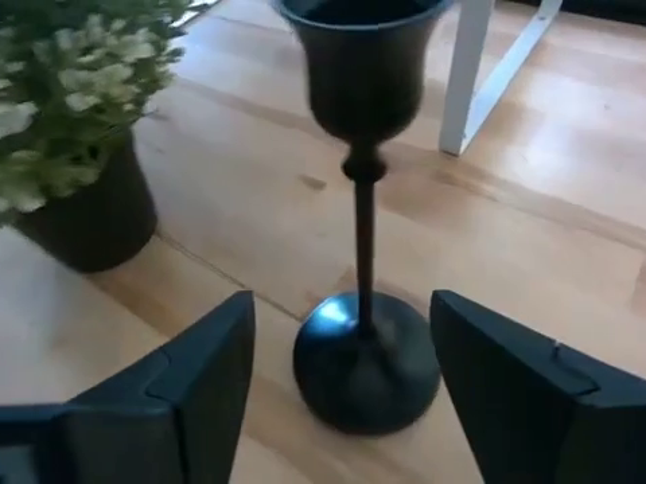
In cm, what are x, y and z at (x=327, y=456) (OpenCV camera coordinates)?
(0.2, 9.2, 18.8)

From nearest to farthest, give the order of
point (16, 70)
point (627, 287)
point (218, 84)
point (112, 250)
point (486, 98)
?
point (16, 70)
point (627, 287)
point (112, 250)
point (486, 98)
point (218, 84)

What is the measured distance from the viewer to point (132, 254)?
0.26 m

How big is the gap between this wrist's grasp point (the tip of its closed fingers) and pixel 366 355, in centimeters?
9.7

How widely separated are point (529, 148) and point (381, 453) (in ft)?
0.70

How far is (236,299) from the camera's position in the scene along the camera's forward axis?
0.326 ft

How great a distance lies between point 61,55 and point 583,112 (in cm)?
31.3

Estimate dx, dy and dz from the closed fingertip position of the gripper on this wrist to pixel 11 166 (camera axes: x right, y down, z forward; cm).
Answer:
(-10.2, -4.1, 1.9)

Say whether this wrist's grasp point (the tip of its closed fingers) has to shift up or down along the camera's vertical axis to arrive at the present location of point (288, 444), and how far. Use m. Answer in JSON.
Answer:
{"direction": "down", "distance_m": 0.071}

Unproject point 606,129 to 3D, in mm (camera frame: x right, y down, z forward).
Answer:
(187, -74, 292)

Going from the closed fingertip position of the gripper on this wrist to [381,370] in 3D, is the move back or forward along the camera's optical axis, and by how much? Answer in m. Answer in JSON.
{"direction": "forward", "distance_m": 0.089}

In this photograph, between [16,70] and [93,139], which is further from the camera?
[93,139]

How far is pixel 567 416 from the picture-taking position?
2.45 inches

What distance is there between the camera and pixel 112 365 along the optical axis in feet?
0.73

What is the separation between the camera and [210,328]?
0.269ft

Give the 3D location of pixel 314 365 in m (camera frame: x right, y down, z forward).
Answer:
(-0.004, 0.056, 0.202)

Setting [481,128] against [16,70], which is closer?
[16,70]

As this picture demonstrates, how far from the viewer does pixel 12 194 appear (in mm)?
131

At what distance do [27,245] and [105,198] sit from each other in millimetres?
104

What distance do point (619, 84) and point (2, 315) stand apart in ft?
1.43

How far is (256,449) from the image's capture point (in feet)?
0.63

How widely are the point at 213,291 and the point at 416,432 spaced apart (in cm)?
12.7

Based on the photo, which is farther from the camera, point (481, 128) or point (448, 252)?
point (481, 128)

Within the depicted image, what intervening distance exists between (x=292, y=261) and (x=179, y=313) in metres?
0.07

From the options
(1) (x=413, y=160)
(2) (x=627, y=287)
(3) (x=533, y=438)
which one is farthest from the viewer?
(1) (x=413, y=160)

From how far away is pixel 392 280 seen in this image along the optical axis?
238mm

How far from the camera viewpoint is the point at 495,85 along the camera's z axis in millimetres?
329
